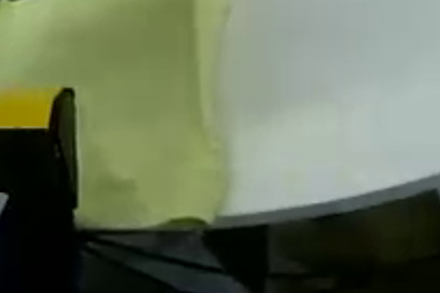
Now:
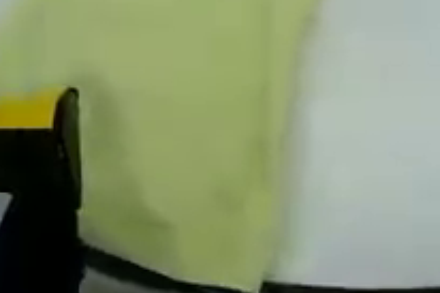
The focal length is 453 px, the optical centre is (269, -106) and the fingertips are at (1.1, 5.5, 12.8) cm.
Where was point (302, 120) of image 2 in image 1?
[228, 100]
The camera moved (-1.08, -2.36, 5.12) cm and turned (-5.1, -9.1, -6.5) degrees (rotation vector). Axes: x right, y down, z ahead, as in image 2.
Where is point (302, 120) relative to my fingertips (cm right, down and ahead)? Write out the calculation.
Same point in image 1: (228, 100)
Lens distortion: too large to triangulate
Estimated depth ≈ 20.2 cm
Right of the camera ≈ 1.6 cm
Down from the camera ≈ 11.1 cm
From the fingertips = (right, down, depth) - fingertips = (1.6, 11.1, 20.2) - (1.1, 5.5, 12.8) = (0.5, 5.6, 7.4) cm
Would closing now pinch that exact spot? no
